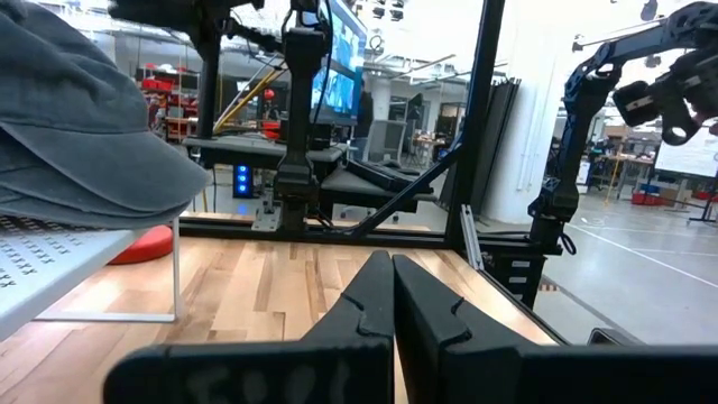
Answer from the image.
To come in line with the gripper, the grey cap seen at (x=73, y=108) has to travel across the image to the right.
Looking at the white perforated stand seen at (x=53, y=253), you'd find the gripper off to the right in this shot.
The vertical direction in the picture that takes the white perforated stand seen at (x=53, y=253) to the grey cap seen at (x=73, y=108) is up.
